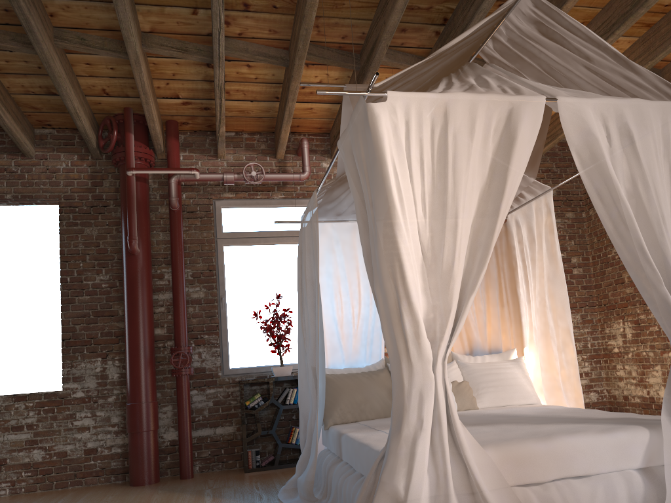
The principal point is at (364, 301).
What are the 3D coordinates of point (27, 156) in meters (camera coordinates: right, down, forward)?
(-3.17, -1.36, 5.43)

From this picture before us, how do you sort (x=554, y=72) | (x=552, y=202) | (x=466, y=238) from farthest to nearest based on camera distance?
1. (x=552, y=202)
2. (x=554, y=72)
3. (x=466, y=238)

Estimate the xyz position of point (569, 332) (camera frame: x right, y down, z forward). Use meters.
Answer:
(1.53, 0.23, 4.32)

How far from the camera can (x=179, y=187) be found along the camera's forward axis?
217 inches

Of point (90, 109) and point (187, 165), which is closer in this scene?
point (90, 109)

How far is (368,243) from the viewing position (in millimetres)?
2830

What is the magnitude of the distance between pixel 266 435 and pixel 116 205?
266 cm

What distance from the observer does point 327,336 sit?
462 cm

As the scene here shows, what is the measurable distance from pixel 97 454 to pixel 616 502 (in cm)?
449

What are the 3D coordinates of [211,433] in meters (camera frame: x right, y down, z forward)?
(-1.45, 1.26, 5.54)

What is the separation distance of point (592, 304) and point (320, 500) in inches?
169

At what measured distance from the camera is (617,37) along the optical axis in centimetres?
440

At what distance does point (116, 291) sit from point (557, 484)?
4411 mm

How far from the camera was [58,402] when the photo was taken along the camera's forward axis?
5267mm

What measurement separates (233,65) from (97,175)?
1856 millimetres

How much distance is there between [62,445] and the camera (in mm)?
5230

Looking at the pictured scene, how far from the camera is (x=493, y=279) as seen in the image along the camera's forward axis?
198 inches

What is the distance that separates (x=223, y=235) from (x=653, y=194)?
4177mm

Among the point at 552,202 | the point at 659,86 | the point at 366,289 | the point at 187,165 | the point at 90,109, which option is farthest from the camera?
the point at 187,165

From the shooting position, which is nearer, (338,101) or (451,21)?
(451,21)

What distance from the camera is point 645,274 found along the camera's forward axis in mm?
2786

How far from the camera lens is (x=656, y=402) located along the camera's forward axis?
5817mm

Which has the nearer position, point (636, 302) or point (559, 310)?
point (559, 310)
